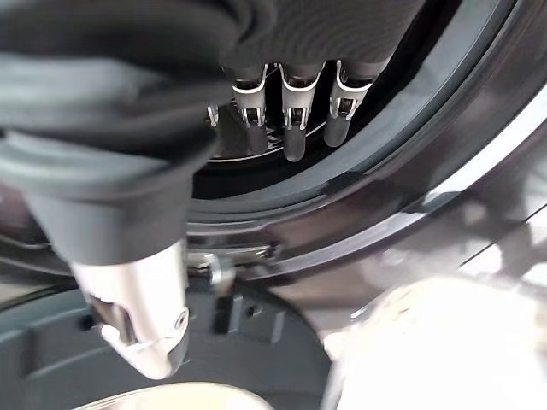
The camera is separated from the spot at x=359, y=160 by 8.4 inches.
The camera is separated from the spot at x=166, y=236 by 2.8 inches.
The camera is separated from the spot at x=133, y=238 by 2.6 inches.
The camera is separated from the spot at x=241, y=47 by 2.6 inches.
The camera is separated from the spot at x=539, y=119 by 7.1 inches.
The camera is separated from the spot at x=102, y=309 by 3.0 inches.
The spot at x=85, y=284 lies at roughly 2.8 inches from the camera.
